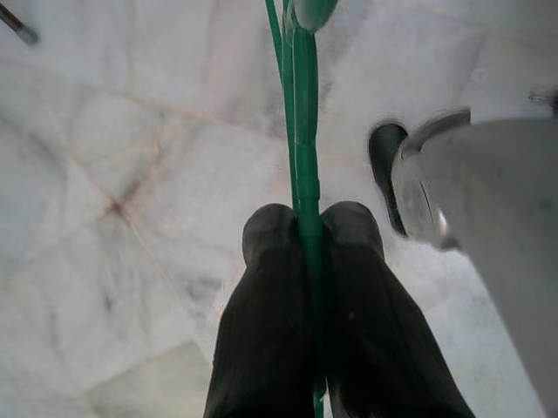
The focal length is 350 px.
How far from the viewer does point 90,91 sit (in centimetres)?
63.7

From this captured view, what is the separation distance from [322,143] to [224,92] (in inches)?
7.45

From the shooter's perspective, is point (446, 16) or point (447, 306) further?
point (447, 306)

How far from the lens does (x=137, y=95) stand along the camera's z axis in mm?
623

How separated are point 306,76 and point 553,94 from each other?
0.605 m

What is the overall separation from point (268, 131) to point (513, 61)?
38.7 cm

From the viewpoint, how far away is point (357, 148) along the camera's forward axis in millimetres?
578

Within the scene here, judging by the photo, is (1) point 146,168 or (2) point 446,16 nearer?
(2) point 446,16

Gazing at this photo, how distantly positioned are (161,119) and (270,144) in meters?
0.206

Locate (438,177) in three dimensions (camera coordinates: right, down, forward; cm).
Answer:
(10.5, -2.4, 22.8)

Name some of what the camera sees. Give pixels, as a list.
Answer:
- green hanger (300, 105)

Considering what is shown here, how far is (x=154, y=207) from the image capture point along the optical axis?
67.8 centimetres

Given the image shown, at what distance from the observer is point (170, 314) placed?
0.710m

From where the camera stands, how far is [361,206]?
0.091 m

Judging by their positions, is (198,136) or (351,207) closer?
(351,207)

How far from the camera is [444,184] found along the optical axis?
21.1 cm

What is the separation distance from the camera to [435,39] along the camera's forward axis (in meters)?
0.522

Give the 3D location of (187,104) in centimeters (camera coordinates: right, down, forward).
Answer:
(-16.4, -19.3, 61.3)
